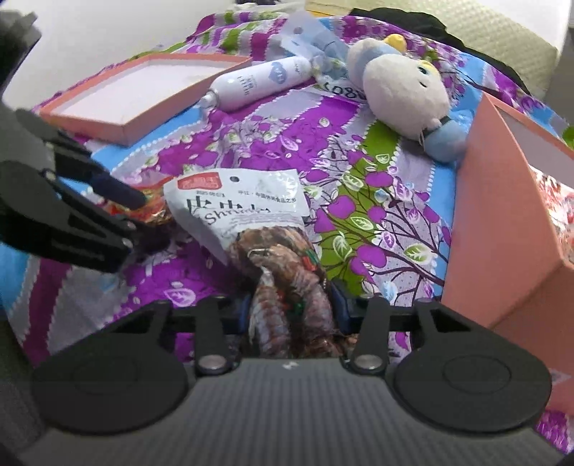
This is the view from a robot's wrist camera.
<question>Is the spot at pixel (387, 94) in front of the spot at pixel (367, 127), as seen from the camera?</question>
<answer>Yes</answer>
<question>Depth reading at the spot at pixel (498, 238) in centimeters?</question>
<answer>About 12.1 cm from the camera.</answer>
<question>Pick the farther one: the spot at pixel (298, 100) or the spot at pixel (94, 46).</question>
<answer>The spot at pixel (94, 46), by depth.</answer>
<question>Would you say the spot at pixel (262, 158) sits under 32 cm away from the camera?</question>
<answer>Yes</answer>
